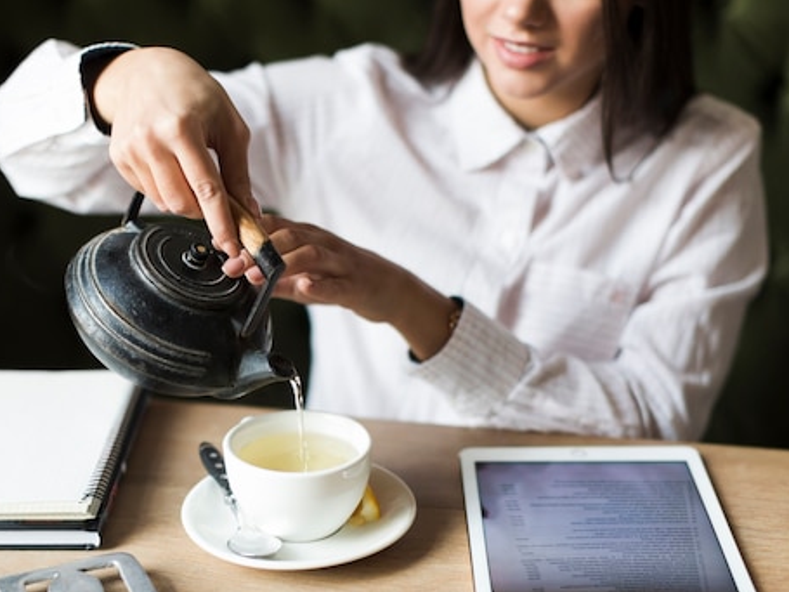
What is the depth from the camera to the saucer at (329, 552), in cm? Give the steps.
Opposite edges: (183, 527), (417, 510)
True span across the view ≈ 19.1 cm
Apparent span = √((417 - 183)² + (527 - 510)²) = 235 px
Focal length ≈ 1160 px
Distance from the camera = focal length · true span / apparent span = 1160 · 19.1 / 235 = 94.3 cm
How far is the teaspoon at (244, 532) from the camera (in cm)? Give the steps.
Opposite edges: (199, 443), (274, 554)
True span across the view ≈ 10.8 cm
Apparent span = √((274 - 199)² + (554 - 443)²) = 134 px
Distance from the camera = focal length · true span / apparent span = 1160 · 10.8 / 134 = 93.5 cm
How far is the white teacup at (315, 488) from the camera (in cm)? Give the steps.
Opposite edges: (225, 467), (370, 467)
True span across the view ≈ 11.6 cm
Apparent span = 370 - 225 = 145 px
Distance from the camera = focal length · true span / apparent span = 1160 · 11.6 / 145 = 92.8 cm
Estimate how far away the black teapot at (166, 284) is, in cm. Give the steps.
Opposite edges: (65, 272), (282, 272)
True span across the view ≈ 16.2 cm
Apparent span = 282 - 65 = 217 px
Distance from the camera = focal length · true span / apparent span = 1160 · 16.2 / 217 = 86.6 cm
